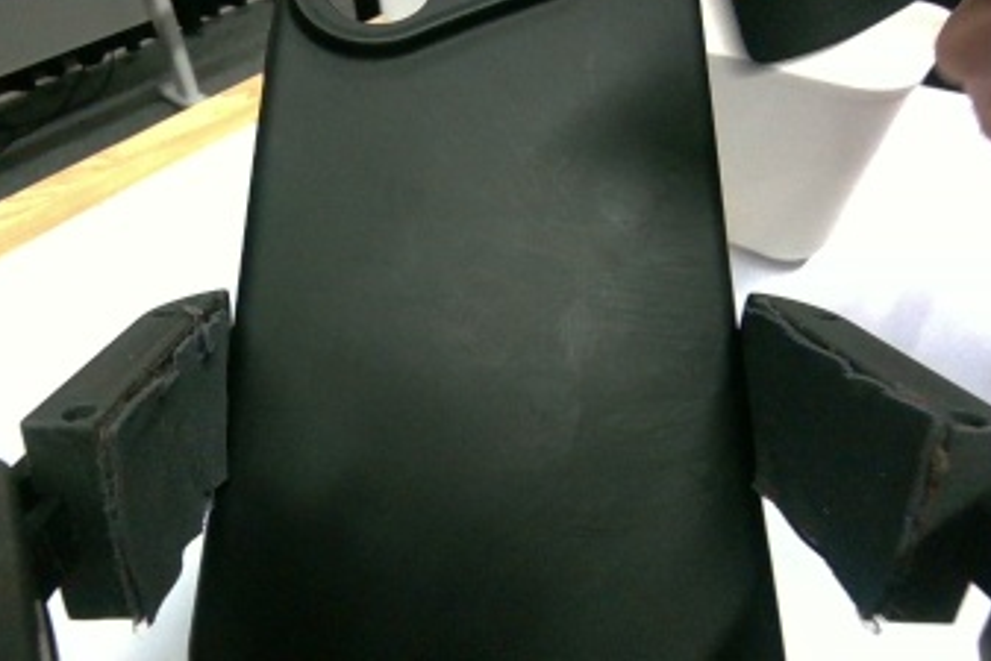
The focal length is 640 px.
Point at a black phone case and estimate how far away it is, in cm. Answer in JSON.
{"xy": [486, 500], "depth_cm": 8.7}
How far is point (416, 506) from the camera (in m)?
0.09
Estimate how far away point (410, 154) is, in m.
0.10
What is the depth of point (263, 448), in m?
0.09
